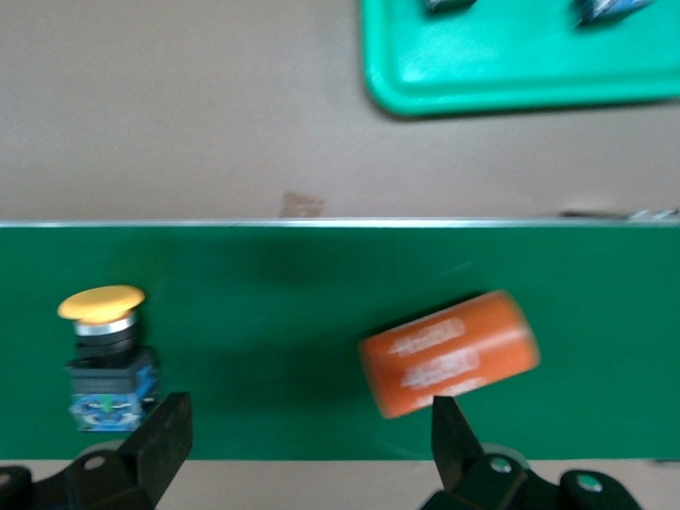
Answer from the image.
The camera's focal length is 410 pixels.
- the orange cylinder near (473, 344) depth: 0.210 m
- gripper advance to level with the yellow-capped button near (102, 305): 0.058 m
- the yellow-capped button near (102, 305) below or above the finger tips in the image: Above
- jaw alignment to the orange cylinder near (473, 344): 0.078 m to the right; 0.009 m up
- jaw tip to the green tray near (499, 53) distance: 0.257 m
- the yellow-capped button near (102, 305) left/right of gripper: Left
